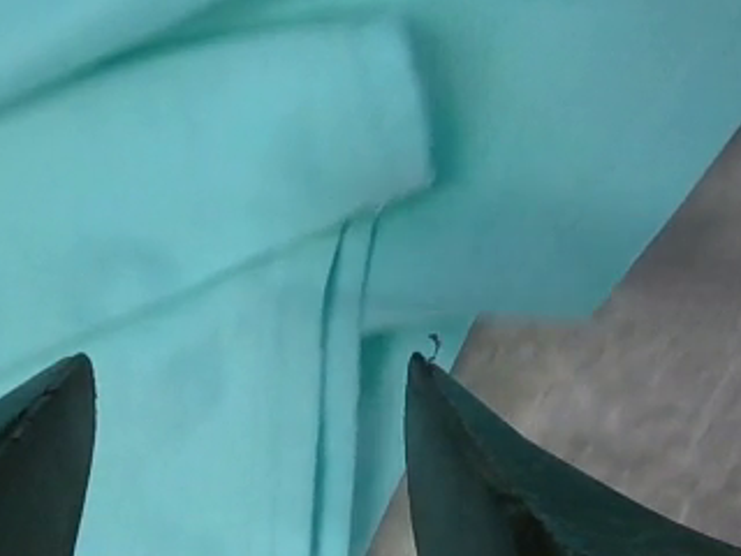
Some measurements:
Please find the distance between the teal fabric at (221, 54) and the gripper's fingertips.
8.4 cm
